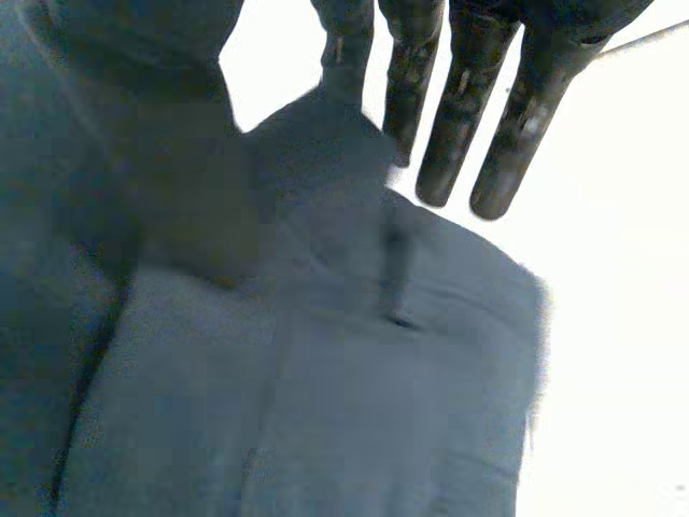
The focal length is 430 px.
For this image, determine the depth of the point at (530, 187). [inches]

28.0 inches

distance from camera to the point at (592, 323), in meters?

0.566 meters

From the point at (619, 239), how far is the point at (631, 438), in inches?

10.3 inches

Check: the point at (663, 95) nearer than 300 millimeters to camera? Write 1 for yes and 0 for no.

0

